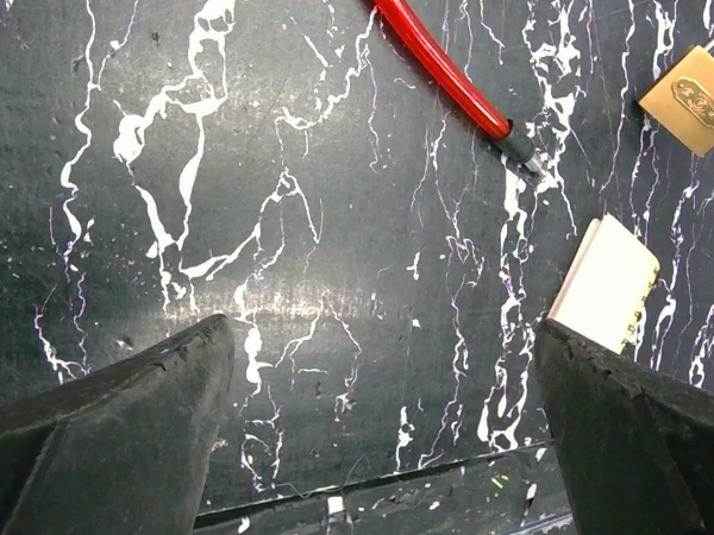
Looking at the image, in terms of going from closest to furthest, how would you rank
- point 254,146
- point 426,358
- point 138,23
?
point 138,23 < point 254,146 < point 426,358

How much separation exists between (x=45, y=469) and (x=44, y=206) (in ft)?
0.59

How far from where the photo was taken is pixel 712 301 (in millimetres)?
447

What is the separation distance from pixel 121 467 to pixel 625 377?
9.1 cm

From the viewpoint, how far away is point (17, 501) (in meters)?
0.07

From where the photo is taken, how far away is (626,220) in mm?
377

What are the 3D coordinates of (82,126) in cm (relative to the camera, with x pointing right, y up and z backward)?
(-11.3, 5.8, -21.9)

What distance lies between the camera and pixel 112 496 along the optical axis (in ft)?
0.28

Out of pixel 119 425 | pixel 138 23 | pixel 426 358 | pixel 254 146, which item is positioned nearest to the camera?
pixel 119 425

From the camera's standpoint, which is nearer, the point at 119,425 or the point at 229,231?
the point at 119,425

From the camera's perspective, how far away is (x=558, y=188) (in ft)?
1.12

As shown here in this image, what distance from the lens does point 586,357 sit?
0.350 feet

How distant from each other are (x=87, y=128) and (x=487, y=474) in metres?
0.32

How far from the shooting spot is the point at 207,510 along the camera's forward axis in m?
0.27

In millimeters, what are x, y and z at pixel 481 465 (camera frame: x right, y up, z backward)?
(87, -138, -353)

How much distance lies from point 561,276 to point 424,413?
0.14 m

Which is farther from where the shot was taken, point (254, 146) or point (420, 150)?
point (420, 150)

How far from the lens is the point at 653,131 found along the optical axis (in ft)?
1.23

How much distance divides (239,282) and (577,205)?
23.9 cm

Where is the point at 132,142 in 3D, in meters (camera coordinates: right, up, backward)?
(-0.096, 0.054, -0.228)

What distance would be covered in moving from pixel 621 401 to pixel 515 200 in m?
0.25

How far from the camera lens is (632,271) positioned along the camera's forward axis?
14.66 inches

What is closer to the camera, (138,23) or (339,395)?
(138,23)
